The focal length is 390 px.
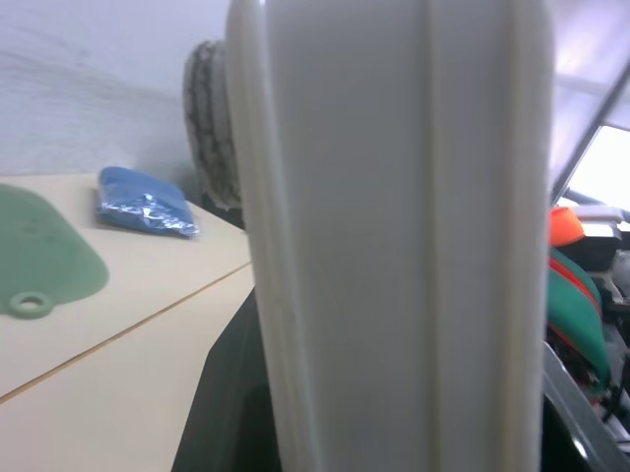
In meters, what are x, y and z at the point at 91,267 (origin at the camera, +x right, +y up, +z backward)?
(-0.270, -0.037, -0.463)

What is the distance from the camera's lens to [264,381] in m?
0.061

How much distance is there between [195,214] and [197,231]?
0.071m

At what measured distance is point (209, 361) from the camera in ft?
0.218

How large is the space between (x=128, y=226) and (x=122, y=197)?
5.1 centimetres

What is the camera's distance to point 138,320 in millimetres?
418

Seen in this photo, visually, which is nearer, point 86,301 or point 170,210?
point 86,301

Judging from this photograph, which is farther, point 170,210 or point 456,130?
point 170,210

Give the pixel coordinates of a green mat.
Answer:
[38,260]

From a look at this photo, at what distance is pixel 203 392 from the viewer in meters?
0.062

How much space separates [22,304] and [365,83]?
442 millimetres

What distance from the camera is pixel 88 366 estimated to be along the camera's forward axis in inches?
13.63

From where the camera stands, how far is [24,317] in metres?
0.362

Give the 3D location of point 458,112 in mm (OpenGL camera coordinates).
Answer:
(21, 18, -55)

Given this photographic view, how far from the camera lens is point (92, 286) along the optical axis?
0.435 m

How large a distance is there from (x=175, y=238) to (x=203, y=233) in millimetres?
60

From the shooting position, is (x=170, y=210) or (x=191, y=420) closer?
(x=191, y=420)

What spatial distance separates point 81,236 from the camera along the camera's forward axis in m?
0.509
